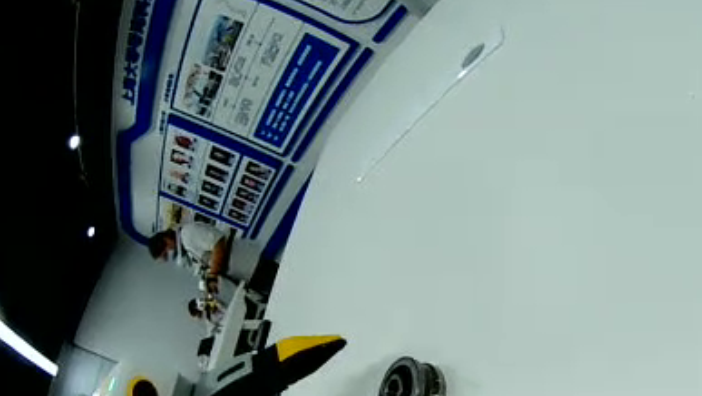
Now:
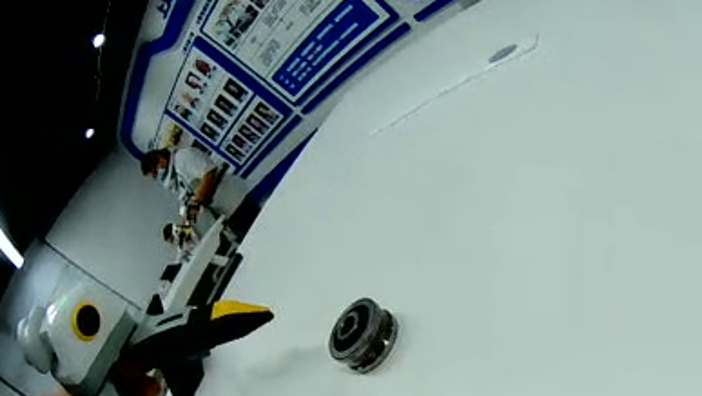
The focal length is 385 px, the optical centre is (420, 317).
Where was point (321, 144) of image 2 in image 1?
[321, 187]
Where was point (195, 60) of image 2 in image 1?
[174, 137]
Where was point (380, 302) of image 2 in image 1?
[418, 358]
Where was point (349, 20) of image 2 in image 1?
[312, 60]
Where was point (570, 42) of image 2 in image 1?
[536, 25]
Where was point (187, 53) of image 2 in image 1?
[165, 132]
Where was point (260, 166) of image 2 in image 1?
[266, 223]
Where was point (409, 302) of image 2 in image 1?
[445, 345]
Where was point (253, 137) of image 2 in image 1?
[251, 196]
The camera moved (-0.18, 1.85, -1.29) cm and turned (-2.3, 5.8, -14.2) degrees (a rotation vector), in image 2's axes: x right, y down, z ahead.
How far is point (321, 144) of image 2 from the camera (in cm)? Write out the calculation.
Same point in image 1: (321, 187)
Lens distortion: too large to triangulate
Depth by eye ~ 77.5 cm
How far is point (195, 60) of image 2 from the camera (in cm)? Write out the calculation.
Same point in image 1: (174, 137)
Lens distortion: too large to triangulate
Depth by eye ~ 206.7 cm
